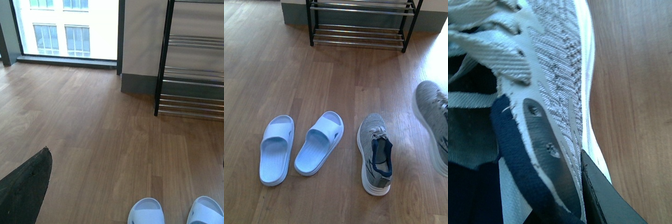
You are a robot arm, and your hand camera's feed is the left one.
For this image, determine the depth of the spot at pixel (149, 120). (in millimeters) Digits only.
1006
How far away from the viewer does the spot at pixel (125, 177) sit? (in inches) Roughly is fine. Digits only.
29
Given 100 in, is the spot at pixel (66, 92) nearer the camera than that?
Yes
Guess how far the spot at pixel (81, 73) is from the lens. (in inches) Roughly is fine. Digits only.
59
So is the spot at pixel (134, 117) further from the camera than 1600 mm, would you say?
No
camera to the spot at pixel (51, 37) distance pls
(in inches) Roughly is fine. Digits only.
70
